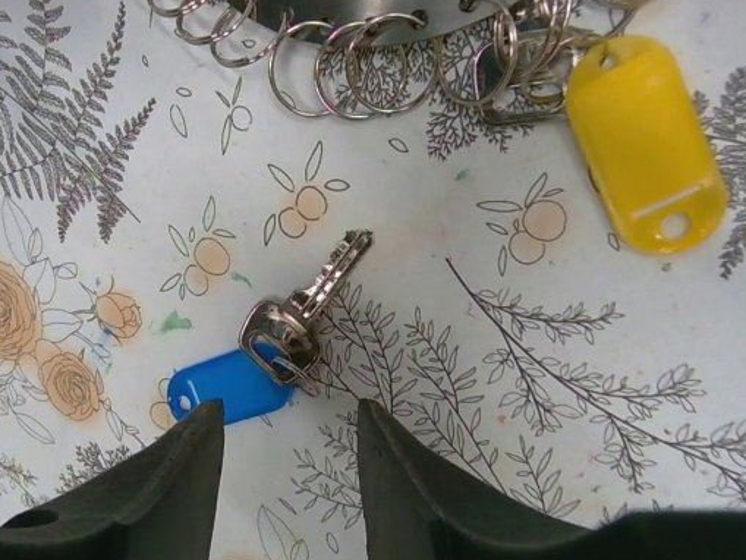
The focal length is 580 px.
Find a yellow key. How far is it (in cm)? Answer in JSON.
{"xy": [630, 107], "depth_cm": 12.0}
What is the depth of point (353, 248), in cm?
16.0
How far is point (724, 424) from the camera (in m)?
0.14
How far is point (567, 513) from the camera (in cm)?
15.6
